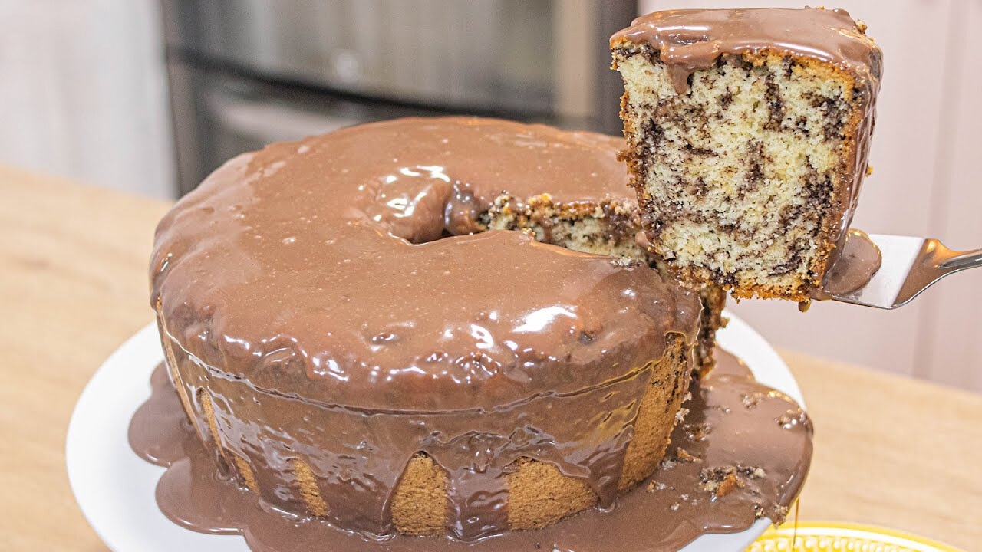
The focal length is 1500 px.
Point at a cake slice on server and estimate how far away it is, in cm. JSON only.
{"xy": [749, 139], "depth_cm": 50.6}
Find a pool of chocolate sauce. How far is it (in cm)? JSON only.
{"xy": [660, 513], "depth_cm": 53.1}
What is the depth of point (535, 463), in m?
0.518
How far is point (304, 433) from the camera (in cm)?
51.1
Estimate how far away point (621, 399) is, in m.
0.516
